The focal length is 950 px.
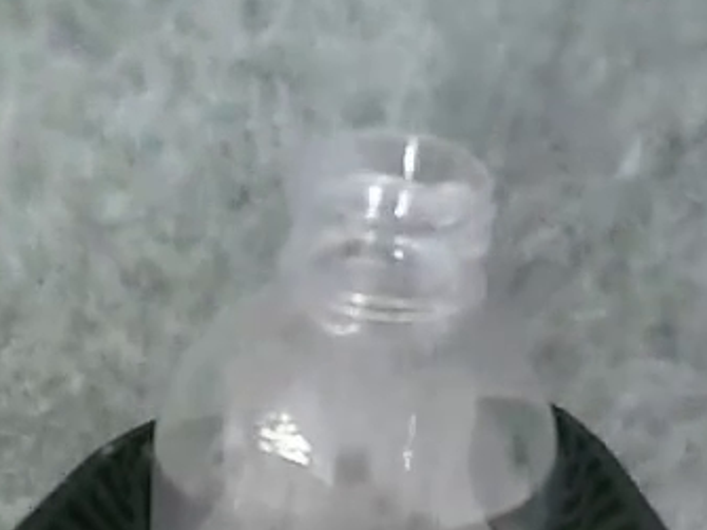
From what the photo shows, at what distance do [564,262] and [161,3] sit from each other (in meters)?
0.061

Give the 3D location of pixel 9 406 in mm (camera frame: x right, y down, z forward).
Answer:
(-45, 19, 127)

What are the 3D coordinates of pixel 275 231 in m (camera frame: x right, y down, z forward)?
(-0.010, -0.004, 0.121)

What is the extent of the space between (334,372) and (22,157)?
0.046 m

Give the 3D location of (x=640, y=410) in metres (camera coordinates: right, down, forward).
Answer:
(0.042, 0.021, 0.138)

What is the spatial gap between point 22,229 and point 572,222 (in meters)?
0.071

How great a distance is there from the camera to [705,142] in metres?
0.125

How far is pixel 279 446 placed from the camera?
12.2 cm

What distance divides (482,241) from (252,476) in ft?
0.139

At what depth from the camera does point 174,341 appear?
127 mm

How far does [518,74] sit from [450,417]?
4.4 cm

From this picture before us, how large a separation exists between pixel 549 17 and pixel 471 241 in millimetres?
29

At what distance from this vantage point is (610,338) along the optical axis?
0.437ft

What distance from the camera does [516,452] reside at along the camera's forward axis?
0.401 ft

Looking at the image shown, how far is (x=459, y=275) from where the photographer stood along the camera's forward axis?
0.119m

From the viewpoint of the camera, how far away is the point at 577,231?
0.417ft

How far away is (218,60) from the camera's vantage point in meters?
0.115

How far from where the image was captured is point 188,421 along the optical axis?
12.3cm
